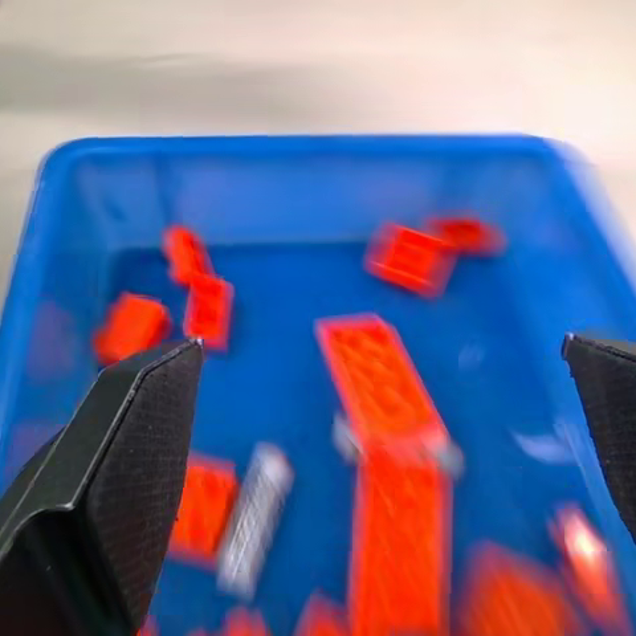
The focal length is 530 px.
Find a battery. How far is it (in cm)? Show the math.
Pixel: (252, 501)
Edge pixels: (231, 513), (276, 529)
Size in pixels = √((276 - 231)² + (529 - 513)²) = 48 px
True size ≈ 1.8 cm
Distance from the camera = focal length × true size / size in pixels = 530 × 1.8 / 48 = 19.9 cm
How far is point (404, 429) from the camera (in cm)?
20.9
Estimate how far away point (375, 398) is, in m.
0.215
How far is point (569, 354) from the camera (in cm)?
10.2
